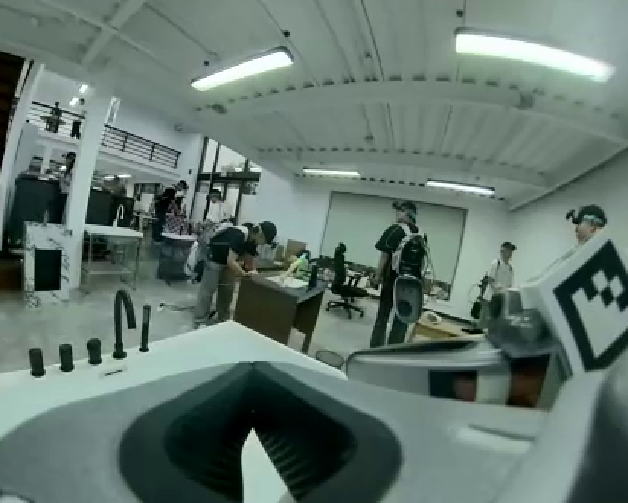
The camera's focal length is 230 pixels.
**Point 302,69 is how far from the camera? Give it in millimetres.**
Estimated at 2112 millimetres.

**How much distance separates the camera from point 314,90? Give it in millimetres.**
Around 2411 millimetres.

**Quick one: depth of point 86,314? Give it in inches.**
It's about 57.8 inches away.

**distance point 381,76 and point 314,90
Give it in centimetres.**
76.9 centimetres or so.

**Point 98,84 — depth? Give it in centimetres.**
Somewhere near 157.7 centimetres.

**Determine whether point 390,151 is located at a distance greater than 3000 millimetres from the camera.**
Yes.

